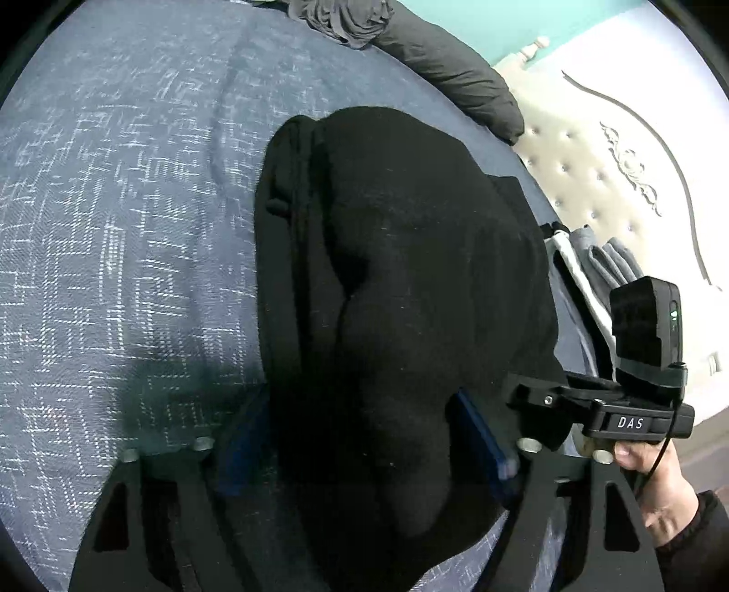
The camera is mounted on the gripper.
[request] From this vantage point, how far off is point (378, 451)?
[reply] 3.1 in.
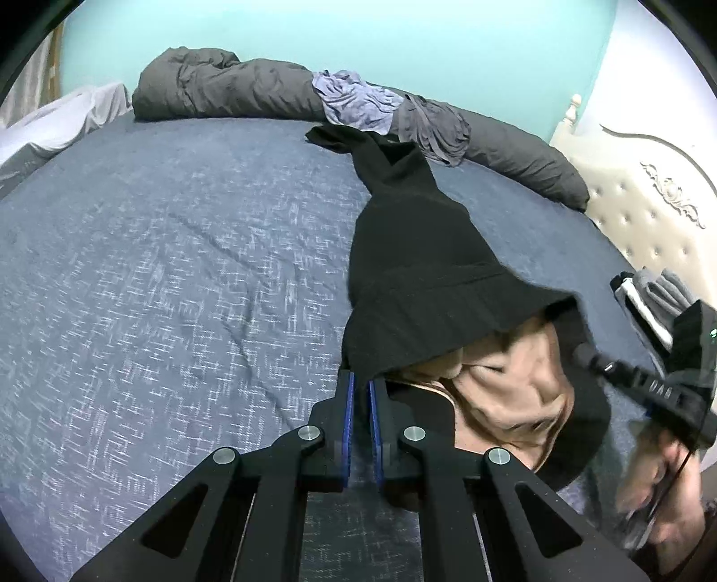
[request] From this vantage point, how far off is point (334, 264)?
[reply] 11.3 in.
